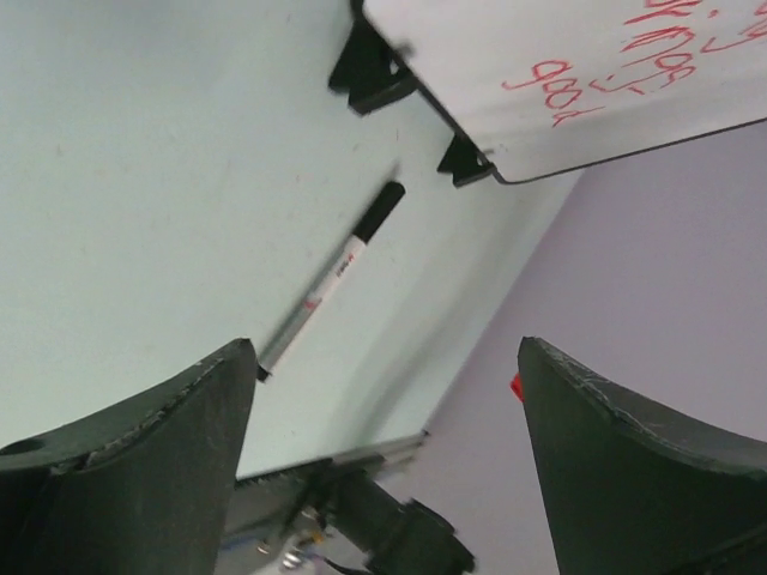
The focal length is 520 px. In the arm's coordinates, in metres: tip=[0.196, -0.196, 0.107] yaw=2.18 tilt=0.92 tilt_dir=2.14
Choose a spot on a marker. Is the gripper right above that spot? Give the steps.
Marker: pixel (321, 288)
Spot straight below the gripper: (167, 209)
Offset right in the picture ≈ 0.062 m
Offset up in the picture ≈ -0.108 m
Picture right, in the arm's axes = (cos(yaw), sin(yaw)) = (cos(2.18), sin(2.18)) = (-0.572, 0.820)
Picture up, in the arm's axes = (-sin(yaw), cos(yaw)) = (-0.820, -0.572)
Move = offset right × picture right + offset up × picture up = 0.062 × (-0.572, 0.820) + (-0.108) × (-0.820, -0.572) = (0.053, 0.113) m
Target = tip + move = (0.196, -0.196) + (0.053, 0.113) = (0.249, -0.083) m
Length of the move = √(0.053² + 0.113²) = 0.125 m
Lined up (within 0.02 m)? 0.125 ≥ 0.02, so no
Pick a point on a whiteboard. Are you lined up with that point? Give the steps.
Whiteboard: pixel (575, 83)
Spot straight below the gripper: (167, 209)
Offset right in the picture ≈ 0.197 m
Offset up in the picture ≈ -0.017 m, after correcting for the viewing angle (in raw pixels, the point is above the landing spot)
Picture right, in the arm's axes = (cos(yaw), sin(yaw)) = (cos(2.18), sin(2.18)) = (-0.572, 0.820)
Picture up, in the arm's axes = (-sin(yaw), cos(yaw)) = (-0.820, -0.572)
Move = offset right × picture right + offset up × picture up = 0.197 × (-0.572, 0.820) + (-0.017) × (-0.820, -0.572) = (-0.099, 0.171) m
Target = tip + move = (0.196, -0.196) + (-0.099, 0.171) = (0.097, -0.025) m
Length of the move = √((-0.099)² + 0.171²) = 0.198 m
Lined up (within 0.02 m)? 0.198 ≥ 0.02, so no
